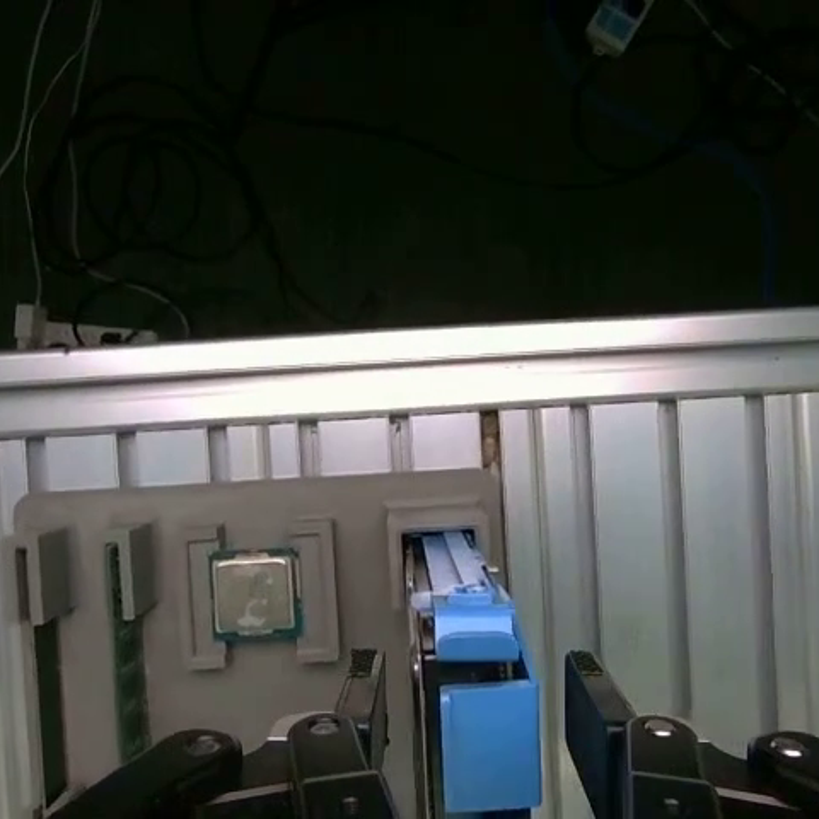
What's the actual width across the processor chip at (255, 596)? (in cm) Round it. 4 centimeters
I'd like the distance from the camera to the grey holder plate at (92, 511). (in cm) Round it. 28 centimeters
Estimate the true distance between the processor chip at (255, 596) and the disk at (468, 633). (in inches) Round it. 6 inches
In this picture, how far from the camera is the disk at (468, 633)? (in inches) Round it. 6 inches
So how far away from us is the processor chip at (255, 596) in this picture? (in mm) 275 millimeters
